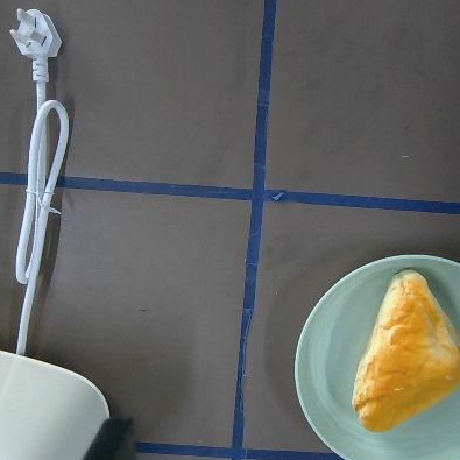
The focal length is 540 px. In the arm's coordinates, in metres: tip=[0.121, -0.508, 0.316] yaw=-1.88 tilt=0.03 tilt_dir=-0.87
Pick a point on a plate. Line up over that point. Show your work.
Plate: at (424, 445)
Going straight down, the gripper lands at: (264, 272)
Offset right in the picture: about 0.143 m
Offset up in the picture: about -0.162 m
Picture right, in the arm's axes = (cos(yaw), sin(yaw)) = (cos(-1.88), sin(-1.88)) = (-0.304, -0.953)
Picture up, in the arm's axes = (-sin(yaw), cos(yaw)) = (0.953, -0.304)
Move = offset right * picture right + offset up * picture up = 0.143 * (-0.304, -0.953) + (-0.162) * (0.953, -0.304) = (-0.198, -0.087) m
New position = tip + move = (0.121, -0.508) + (-0.198, -0.087) = (-0.077, -0.595) m
Distance to move = sqrt((-0.198)^2 + (-0.087)^2) = 0.216 m
Lined up to begin with (within 0.02 m)? 0.216 >= 0.02, so no
